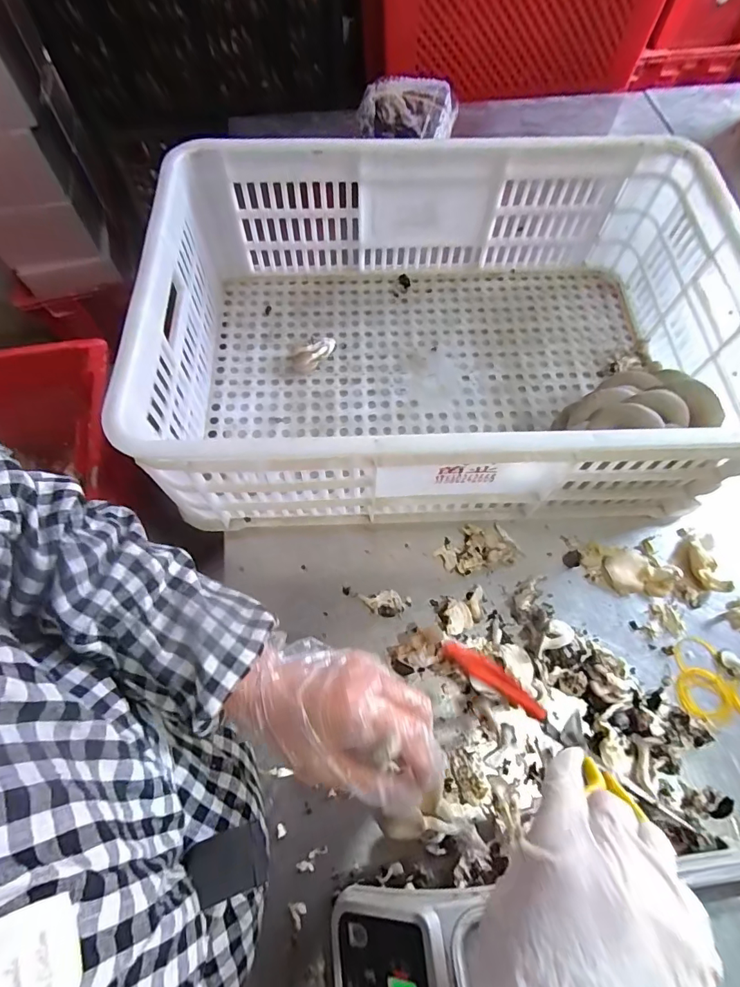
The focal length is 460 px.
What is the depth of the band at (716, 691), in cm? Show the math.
Edges: (676, 696), (739, 696)
Physical size ≈ 6.2 cm
Size in the image = 739 − 676 = 63 px
Distance from the camera = focal length × physical size / size in the image = 460 × 6.2 / 63 = 45.3 cm
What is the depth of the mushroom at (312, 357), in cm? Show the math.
Edges: (289, 364), (336, 344)
Physical size ≈ 6.5 cm
Size in the image = √((336 − 289)² + (364 − 344)²) = 51 px
Distance from the camera = focal length × physical size / size in the image = 460 × 6.5 / 51 = 58.6 cm
